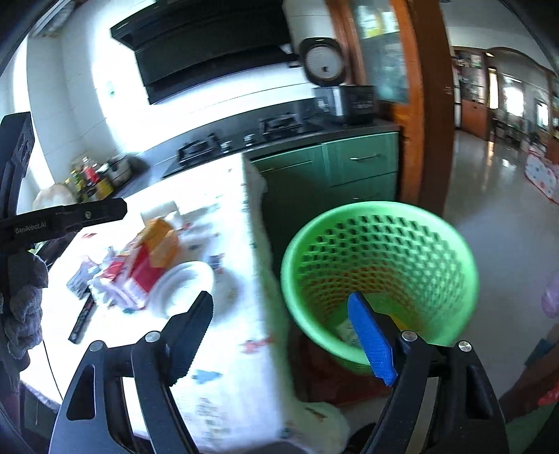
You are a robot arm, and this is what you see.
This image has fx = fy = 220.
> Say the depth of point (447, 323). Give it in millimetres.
186mm
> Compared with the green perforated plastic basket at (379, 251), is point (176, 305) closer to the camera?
yes
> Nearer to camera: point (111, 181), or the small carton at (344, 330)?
the small carton at (344, 330)
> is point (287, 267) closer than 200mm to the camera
no
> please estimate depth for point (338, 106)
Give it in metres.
0.788m
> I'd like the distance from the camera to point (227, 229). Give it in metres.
0.350m
